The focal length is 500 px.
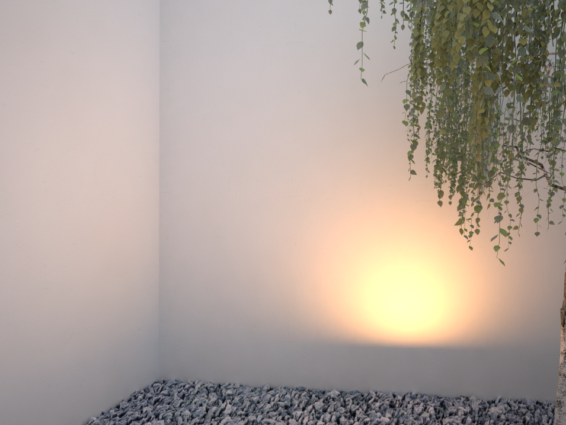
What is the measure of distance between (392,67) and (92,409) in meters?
2.38

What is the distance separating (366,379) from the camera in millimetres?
2914

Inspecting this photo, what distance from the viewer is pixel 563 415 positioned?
2002mm

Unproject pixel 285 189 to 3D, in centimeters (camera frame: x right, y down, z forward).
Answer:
(2, -13, 306)

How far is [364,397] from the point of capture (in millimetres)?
2828

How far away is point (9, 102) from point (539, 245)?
2540mm

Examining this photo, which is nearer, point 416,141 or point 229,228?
point 416,141

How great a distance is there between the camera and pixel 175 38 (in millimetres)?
3270

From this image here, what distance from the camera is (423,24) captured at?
1755 millimetres

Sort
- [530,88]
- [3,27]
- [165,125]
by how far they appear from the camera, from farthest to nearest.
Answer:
[165,125] → [3,27] → [530,88]

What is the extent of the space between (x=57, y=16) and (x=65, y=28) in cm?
5

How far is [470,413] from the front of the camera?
8.25ft

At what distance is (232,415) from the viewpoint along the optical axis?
2764 mm

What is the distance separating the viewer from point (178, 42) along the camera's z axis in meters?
3.26

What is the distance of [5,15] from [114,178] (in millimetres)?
857

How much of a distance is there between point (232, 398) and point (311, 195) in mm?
1238

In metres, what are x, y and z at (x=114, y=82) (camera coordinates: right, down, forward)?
(-0.83, -0.66, 2.95)

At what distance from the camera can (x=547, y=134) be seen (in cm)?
167

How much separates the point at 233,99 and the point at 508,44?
2005 millimetres

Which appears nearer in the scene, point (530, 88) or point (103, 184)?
point (530, 88)

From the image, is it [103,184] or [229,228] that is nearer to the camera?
[103,184]

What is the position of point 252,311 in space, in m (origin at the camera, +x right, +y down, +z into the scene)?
(-0.17, 0.60, 3.15)

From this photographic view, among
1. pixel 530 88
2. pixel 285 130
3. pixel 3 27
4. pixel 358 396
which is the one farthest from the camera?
pixel 285 130
